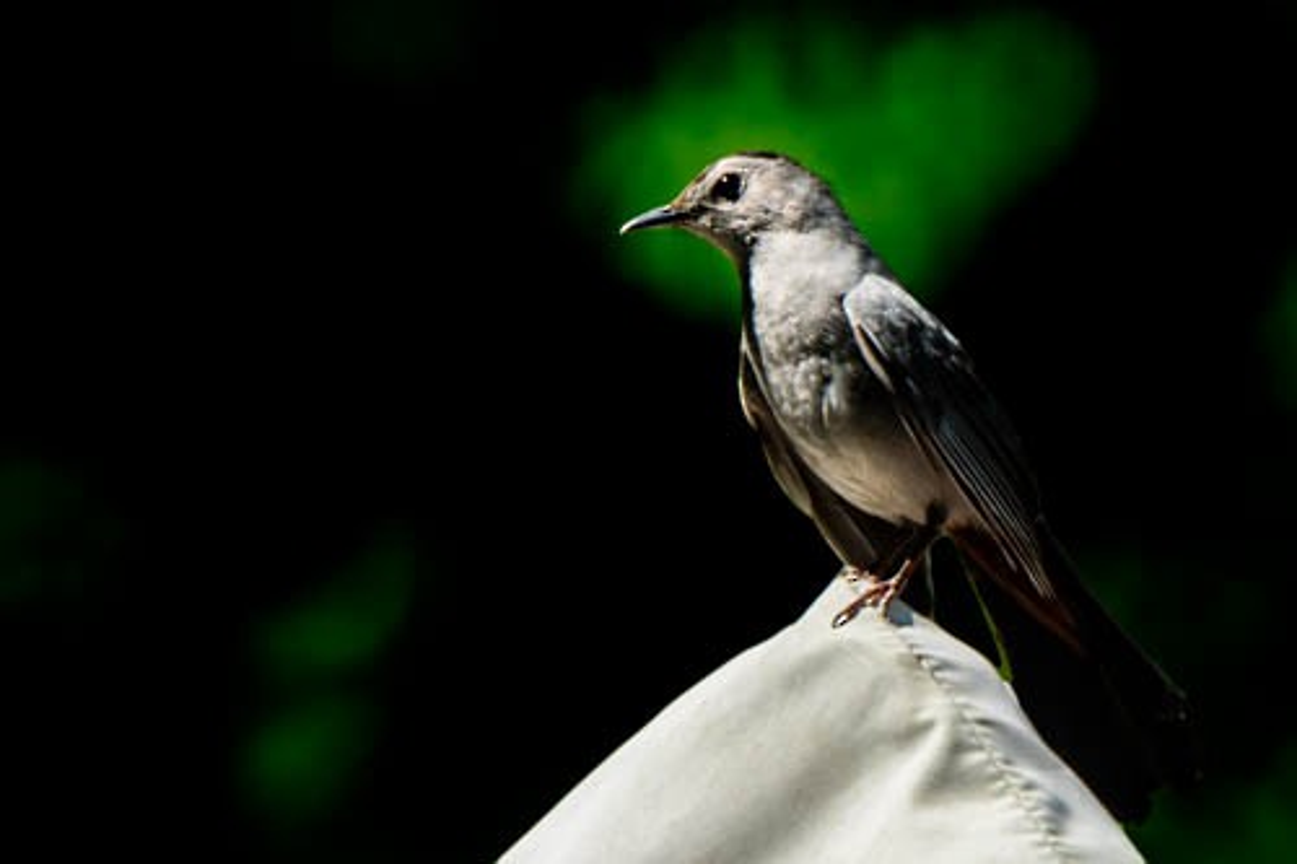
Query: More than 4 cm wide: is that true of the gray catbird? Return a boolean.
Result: true
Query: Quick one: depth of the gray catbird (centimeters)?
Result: 64.1
